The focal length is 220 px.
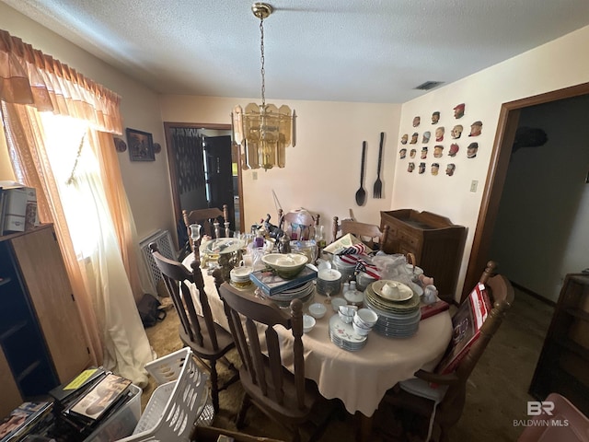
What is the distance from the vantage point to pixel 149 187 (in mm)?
2590

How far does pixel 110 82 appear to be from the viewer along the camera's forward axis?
1.97 meters

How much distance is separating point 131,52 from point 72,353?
2151 millimetres

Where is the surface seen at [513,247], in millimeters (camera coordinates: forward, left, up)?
(2623, -2602, -312)

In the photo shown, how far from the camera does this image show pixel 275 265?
3.62ft

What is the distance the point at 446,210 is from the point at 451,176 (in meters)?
0.36

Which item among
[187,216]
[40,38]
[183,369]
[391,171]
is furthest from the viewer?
[391,171]

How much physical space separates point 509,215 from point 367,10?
282 cm

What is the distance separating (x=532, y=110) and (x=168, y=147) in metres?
4.17

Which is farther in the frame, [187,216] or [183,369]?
[187,216]

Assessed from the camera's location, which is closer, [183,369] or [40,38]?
[183,369]

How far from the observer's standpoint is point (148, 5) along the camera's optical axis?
118 cm

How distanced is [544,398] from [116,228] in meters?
3.31

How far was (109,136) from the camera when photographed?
1807 mm

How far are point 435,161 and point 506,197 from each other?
3.30 feet

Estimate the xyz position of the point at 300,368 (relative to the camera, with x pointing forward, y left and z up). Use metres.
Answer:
(0.83, -0.02, -0.56)

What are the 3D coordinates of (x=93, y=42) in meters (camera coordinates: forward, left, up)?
(1.57, 1.43, 1.27)

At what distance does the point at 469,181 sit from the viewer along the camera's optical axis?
6.92ft

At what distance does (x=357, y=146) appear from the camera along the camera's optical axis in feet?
10.4

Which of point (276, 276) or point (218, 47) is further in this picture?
point (218, 47)

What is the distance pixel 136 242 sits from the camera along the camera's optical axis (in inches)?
82.5

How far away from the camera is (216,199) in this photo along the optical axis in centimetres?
454

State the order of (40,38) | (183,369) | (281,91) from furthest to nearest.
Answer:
(281,91)
(40,38)
(183,369)
